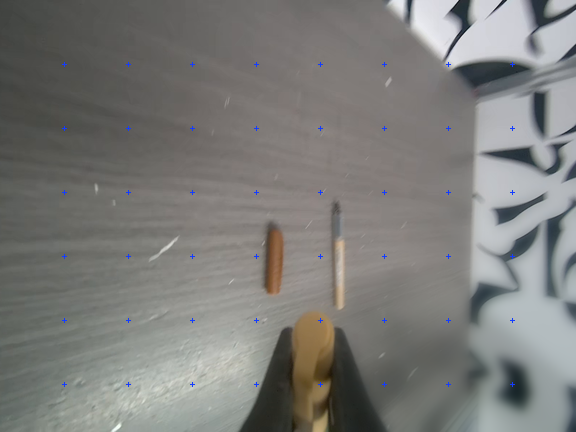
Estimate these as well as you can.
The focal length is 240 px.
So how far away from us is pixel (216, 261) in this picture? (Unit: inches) 8.5 inches
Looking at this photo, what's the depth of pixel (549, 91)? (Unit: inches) 19.5 inches
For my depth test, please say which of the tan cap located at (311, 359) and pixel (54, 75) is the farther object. pixel (54, 75)
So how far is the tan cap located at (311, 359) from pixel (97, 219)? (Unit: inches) 6.8 inches
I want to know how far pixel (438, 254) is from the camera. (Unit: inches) 18.3 inches
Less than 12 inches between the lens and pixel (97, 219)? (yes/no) yes
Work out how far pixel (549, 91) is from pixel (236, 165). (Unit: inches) 29.3 inches
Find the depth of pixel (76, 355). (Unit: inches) 6.8 inches
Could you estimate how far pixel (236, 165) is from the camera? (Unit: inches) 8.8 inches
